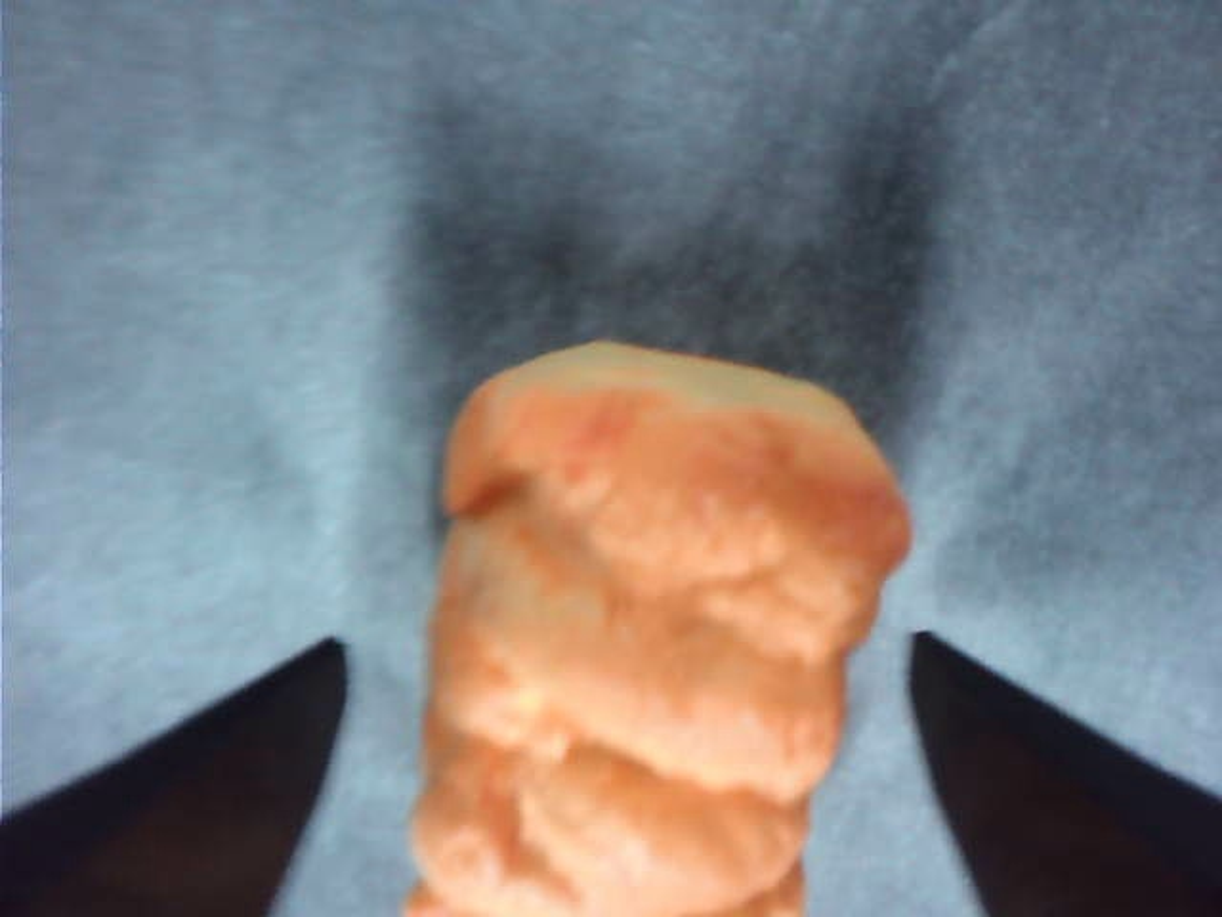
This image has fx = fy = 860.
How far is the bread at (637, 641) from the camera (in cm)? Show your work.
Real size ~ 4.8 cm
Edges: (431, 622), (847, 661)
Size in pixels = sqrt((847 - 431)**2 + (661 - 622)**2) = 418 px
Distance = focal length * real size / size in pixels = 860 * 4.8 / 418 = 9.9 cm
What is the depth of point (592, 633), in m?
0.090
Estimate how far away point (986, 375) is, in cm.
12.4
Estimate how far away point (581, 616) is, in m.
0.091
